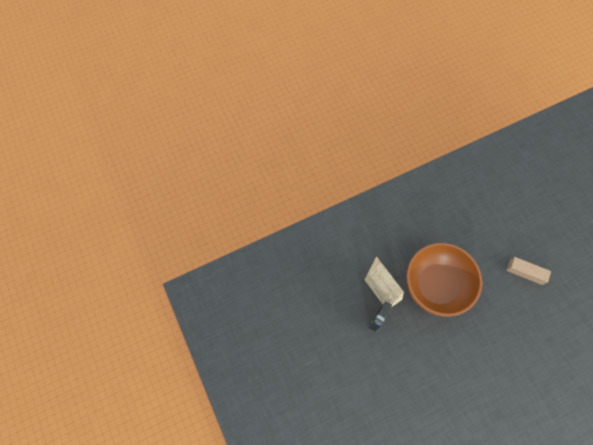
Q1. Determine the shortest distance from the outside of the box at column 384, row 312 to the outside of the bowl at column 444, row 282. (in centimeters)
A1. 5.2

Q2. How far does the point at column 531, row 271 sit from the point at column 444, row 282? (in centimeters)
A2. 17.6

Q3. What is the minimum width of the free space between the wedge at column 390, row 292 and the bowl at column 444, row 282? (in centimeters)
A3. 1.9

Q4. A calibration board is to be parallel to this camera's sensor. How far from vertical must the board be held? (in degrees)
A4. 71

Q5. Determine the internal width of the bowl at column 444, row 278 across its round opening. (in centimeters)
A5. 14.0

